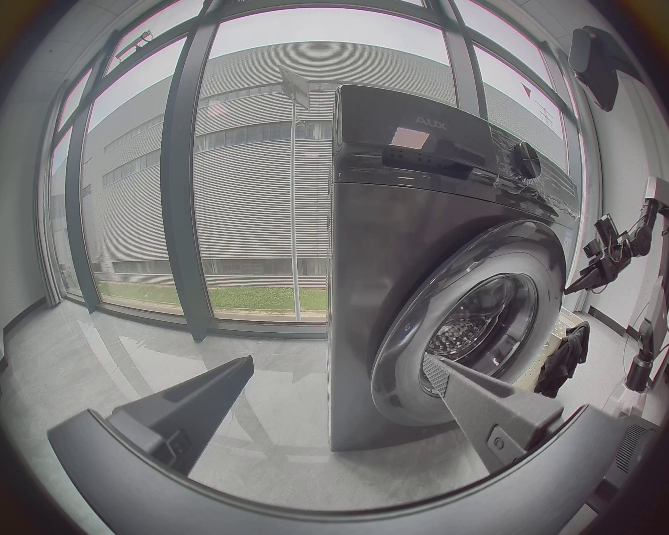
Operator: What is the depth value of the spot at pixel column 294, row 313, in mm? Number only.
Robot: 993
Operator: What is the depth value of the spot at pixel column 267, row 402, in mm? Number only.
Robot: 576
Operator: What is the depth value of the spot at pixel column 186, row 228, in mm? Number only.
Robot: 738
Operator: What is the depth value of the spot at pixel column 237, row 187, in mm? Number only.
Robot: 760
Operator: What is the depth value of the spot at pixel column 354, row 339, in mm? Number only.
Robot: 249
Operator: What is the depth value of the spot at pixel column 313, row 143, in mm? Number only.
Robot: 717
